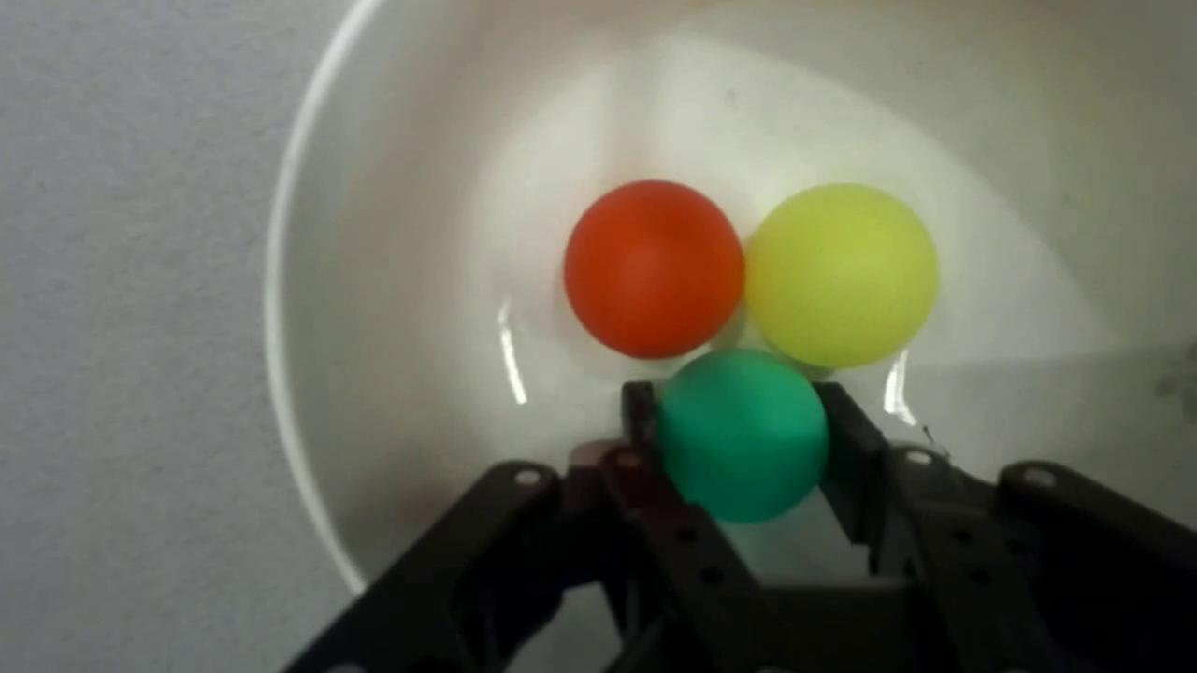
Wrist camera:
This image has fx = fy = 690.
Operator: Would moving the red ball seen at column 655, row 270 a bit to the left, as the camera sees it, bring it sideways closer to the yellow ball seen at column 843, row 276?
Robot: no
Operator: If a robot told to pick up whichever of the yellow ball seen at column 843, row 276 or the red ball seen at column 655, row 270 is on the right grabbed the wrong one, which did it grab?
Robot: the red ball
